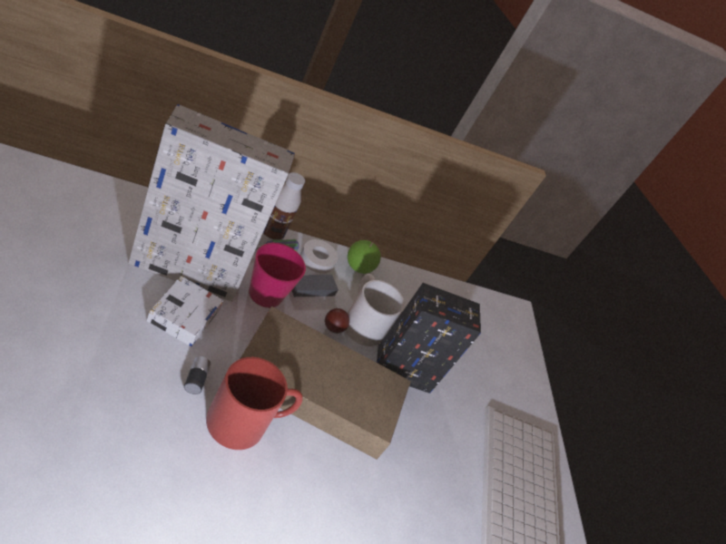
Compute the depth of the mug seen at column 369, row 320 in camera coordinates. In millimetres, please. Format: JSON
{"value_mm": 1179}
Compute the depth of the box seen at column 332, row 383 in camera coordinates. In millimetres, please. Format: JSON
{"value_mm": 1077}
Compute the depth of point column 708, row 43 in camera coordinates. In millimetres, please. Format: JSON
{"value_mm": 2496}
Compute the depth of the battery seen at column 197, row 375 in camera coordinates. In millimetres, please. Format: JSON
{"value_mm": 1019}
Compute the depth of the bottle seen at column 284, row 208 in camera coordinates. In millimetres, please. Format: JSON
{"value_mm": 1233}
Compute the depth of point column 274, row 239 in camera coordinates. In millimetres, please. Format: JSON
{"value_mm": 1285}
Give me the depth of point column 210, row 246. In millimetres, please. Format: JSON
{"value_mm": 1090}
